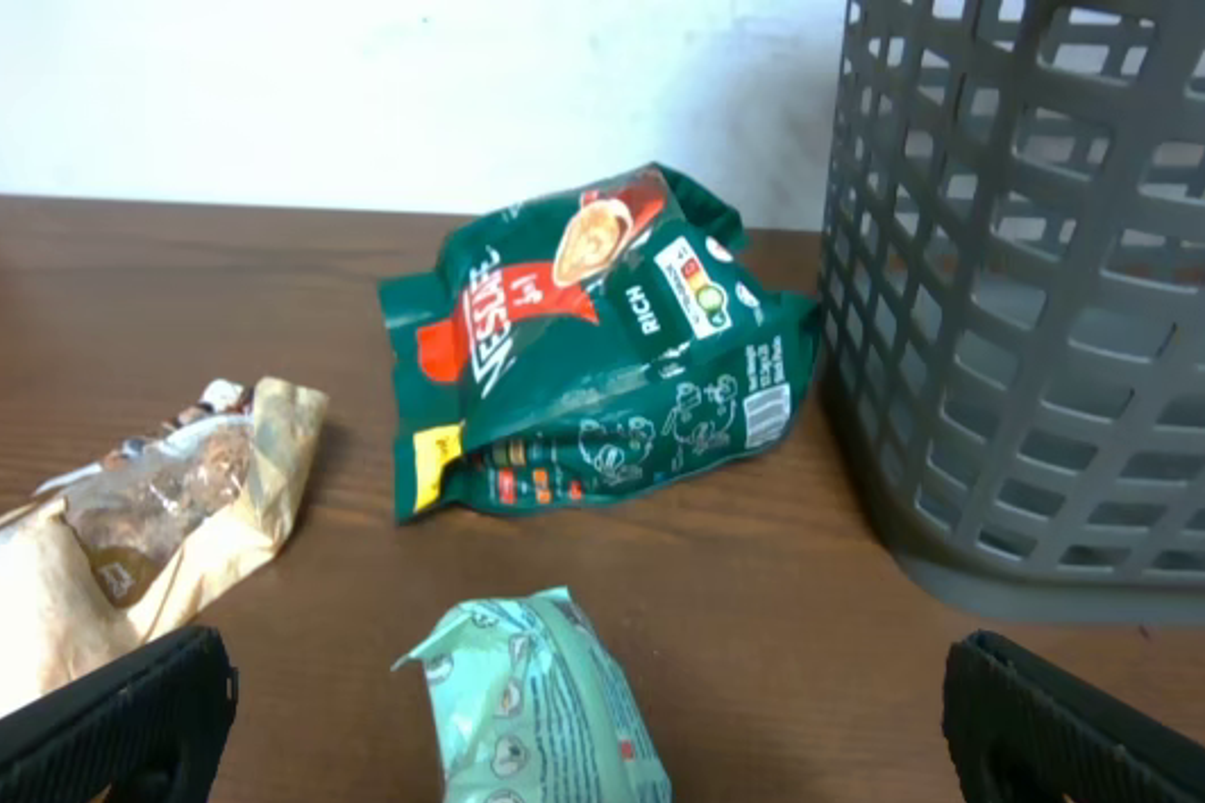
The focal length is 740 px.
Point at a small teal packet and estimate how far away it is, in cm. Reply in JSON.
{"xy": [548, 751], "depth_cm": 20.1}
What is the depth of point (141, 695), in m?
0.078
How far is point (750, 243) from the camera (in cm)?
58.0
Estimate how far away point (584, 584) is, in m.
0.307
